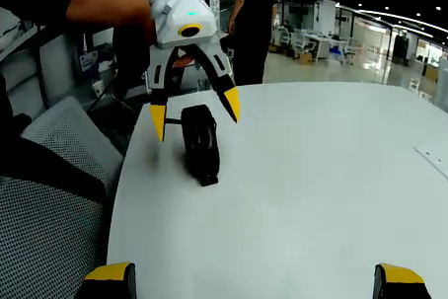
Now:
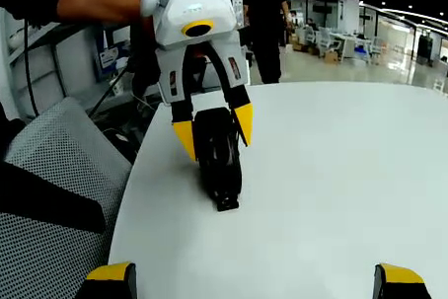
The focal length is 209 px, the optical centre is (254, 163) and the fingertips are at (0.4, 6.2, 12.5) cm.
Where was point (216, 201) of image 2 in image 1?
[199, 178]
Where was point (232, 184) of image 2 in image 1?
[212, 164]
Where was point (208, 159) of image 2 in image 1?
[193, 143]
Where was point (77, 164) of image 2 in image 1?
[79, 154]
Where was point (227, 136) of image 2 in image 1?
[208, 127]
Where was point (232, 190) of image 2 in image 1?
[212, 171]
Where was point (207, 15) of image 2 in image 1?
[198, 19]
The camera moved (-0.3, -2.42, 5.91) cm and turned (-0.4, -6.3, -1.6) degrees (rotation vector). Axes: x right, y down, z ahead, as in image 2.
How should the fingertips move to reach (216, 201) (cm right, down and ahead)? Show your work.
Same point in image 1: (199, 178)
Lens distortion: small
Corrected for the turn = (199, 178) rotated by (0.4, 6.3, 1.6) degrees = (223, 175)
Disparity in y = 175 - 201 = -26 px
Pixels from centre = 175 - 163 = 12 px
Depth = (focal length * move down - pixels from centre * move ahead) / disparity = (209 * (-2.42) - 12 * 5.91) / (-26) = (-505.78 - 70.92) / (-26) = -576.7 / (-26) = 22.2 cm
Right of the camera ≈ -4.1 cm
Down from the camera ≈ 4.2 cm
Offset = (right, down, depth) - fingertips = (-4.1, 4.2, 22.2) - (0.4, 6.2, 12.5) = (-4.5, -2.0, 9.7) cm
Between the fingers? no
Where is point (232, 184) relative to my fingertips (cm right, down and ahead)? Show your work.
Same point in image 1: (212, 164)
Lens distortion: small
Corrected for the turn = (212, 164) rotated by (0.4, 6.3, 1.6) degrees = (235, 162)
Disparity in y = 162 - 184 = -22 px
Pixels from centre = 162 - 163 = -1 px
Depth = (focal length * move down - pixels from centre * move ahead) / disparity = (209 * (-2.42) - (-1) * 5.91) / (-22) = (-505.78 - (-5.91)) / (-22) = -499.87 / (-22) = 22.7 cm
Right of the camera = (x - centre x) * depth / focal length = (232 - 254) * 22.7 / 209 = -2.4 cm
Down from the camera = (y - centre y) * depth / focal length = (184 - 163) * 22.7 / 209 = 2.3 cm
Offset = (right, down, depth) - fingertips = (-2.4, 2.3, 22.7) - (0.4, 6.2, 12.5) = (-2.8, -3.9, 10.2) cm
Between the fingers? no
